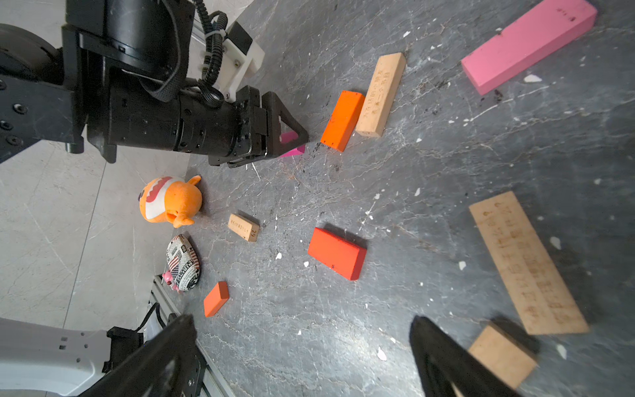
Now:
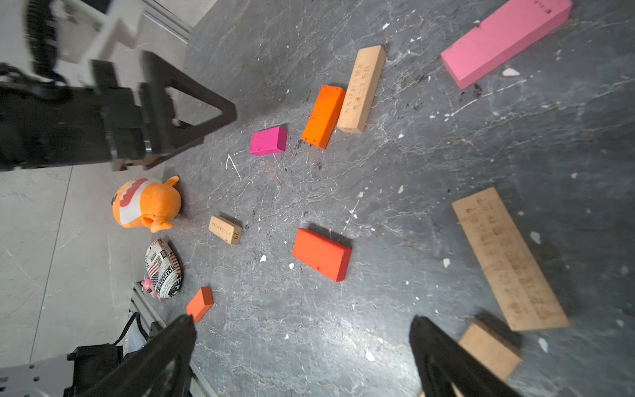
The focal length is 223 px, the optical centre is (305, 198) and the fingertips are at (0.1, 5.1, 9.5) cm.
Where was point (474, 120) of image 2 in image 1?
[493, 125]
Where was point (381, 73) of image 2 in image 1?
[401, 79]
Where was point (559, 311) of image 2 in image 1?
[578, 316]
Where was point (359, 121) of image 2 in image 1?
[377, 126]
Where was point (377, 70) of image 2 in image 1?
[397, 76]
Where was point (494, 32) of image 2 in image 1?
[516, 40]
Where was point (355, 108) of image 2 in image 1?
[374, 112]
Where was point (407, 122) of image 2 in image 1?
[426, 126]
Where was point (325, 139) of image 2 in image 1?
[343, 142]
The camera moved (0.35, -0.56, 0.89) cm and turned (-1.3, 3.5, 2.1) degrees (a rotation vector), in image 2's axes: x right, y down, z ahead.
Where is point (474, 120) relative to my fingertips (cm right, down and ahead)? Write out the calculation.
Same point in image 1: (493, 125)
Lens distortion: small
Without the rotation = (493, 125) rotated by (1.3, -3.5, -2.1) degrees = (469, 117)
Parallax in x = 469 - 474 = -5 px, too small to triangulate
Depth ≈ 16.4 cm
Right of the camera ≈ 12.5 cm
Down from the camera ≈ -5.4 cm
Offset = (right, down, depth) - fingertips = (12.5, -5.4, 16.4) - (0.1, 5.1, 9.5) = (12.4, -10.5, 6.9) cm
Would closing now pinch that exact spot? no
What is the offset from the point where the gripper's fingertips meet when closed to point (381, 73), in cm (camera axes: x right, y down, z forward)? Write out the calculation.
Same point in image 1: (401, 79)
Lens distortion: small
Without the rotation = (401, 79) rotated by (1.3, -3.5, -2.1) degrees = (382, 72)
Parallax in x = 382 - 381 = 1 px, too small to triangulate
Depth ≈ 22.0 cm
Right of the camera ≈ 7.6 cm
Down from the camera ≈ -11.6 cm
Offset = (right, down, depth) - fingertips = (7.6, -11.6, 22.0) - (0.1, 5.1, 9.5) = (7.5, -16.7, 12.5) cm
Would closing now pinch that exact spot? no
